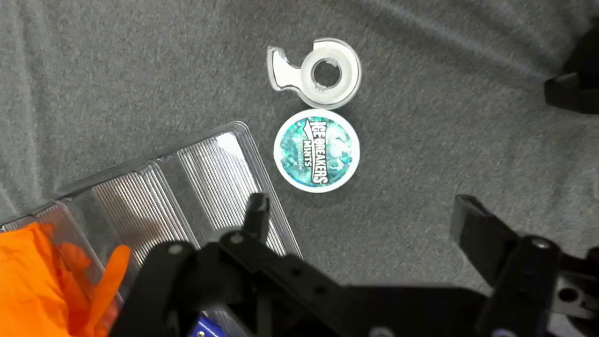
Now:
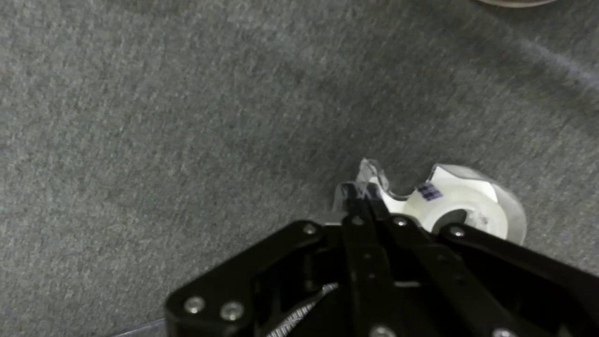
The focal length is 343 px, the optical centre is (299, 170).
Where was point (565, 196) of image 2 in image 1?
[373, 73]
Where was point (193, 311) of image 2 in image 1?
on the gripper
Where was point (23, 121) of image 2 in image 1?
[80, 33]
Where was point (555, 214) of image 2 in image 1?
[369, 85]
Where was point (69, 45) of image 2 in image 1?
out of view
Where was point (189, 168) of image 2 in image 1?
[162, 58]
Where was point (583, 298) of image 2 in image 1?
on the gripper
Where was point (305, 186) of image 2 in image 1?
[224, 68]
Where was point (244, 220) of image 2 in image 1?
[193, 89]
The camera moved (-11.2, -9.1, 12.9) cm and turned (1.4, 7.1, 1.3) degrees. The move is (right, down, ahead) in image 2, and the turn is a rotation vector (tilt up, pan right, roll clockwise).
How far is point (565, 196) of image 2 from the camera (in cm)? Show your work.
In image 1: (373, 73)
Lens distortion: small
Without the rotation = (373, 73) rotated by (-1.4, -7.1, -1.3) degrees = (327, 83)
Parallax in x = 327 - 565 = -238 px
Pixels from centre = 327 - 299 = 28 px
Depth = (focal length * move right - pixels from centre * move ahead) / parallax = (343 * (-11.2) - 28 * 12.9) / (-238) = (-3841.6 - 361.2) / (-238) = -4202.8 / (-238) = 17.7 cm
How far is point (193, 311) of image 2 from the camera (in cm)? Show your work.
In image 1: it moves with the camera, so can't triangulate
Depth ~ 8.2 cm
